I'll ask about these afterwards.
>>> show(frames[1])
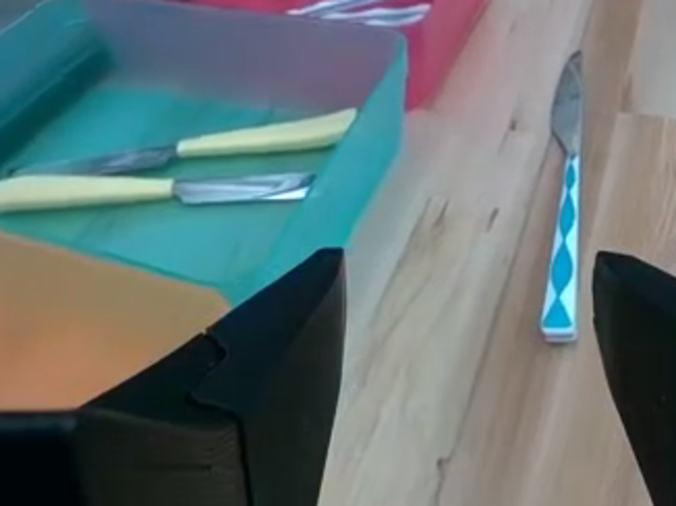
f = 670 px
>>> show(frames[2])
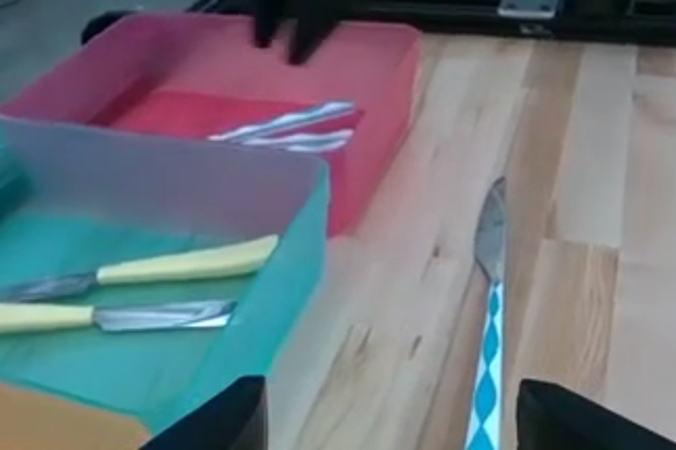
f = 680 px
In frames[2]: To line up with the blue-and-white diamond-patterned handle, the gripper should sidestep right.
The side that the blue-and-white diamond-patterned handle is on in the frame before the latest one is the right.
